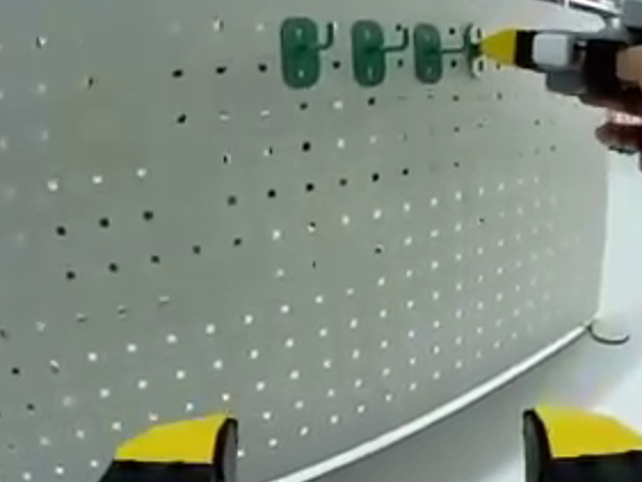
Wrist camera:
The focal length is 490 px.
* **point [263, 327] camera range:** 31 cm
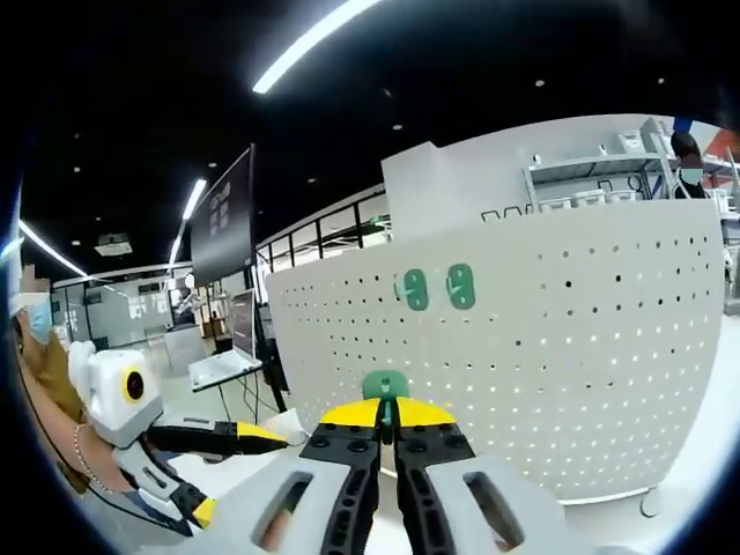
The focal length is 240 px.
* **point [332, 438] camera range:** 7 cm
